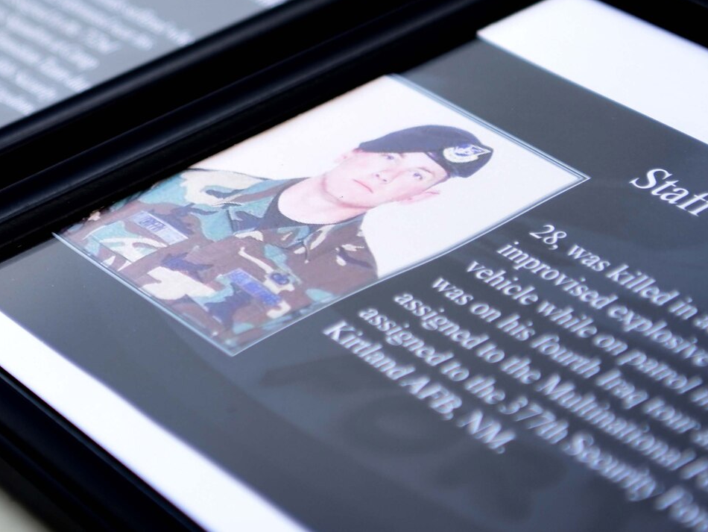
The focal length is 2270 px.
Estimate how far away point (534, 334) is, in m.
0.57
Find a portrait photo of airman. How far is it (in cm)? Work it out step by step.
Pixel: (316, 210)
Edge pixels: (106, 272), (535, 147)
Span in pixels = sqrt((535 - 106)^2 + (272 - 147)^2) = 447 px
True span: about 12.1 cm
Distance from the camera = focal length * true span / span in pixels = 2270 * 12.1 / 447 = 61.4 cm
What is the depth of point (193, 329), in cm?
58.4
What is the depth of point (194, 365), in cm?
57.5
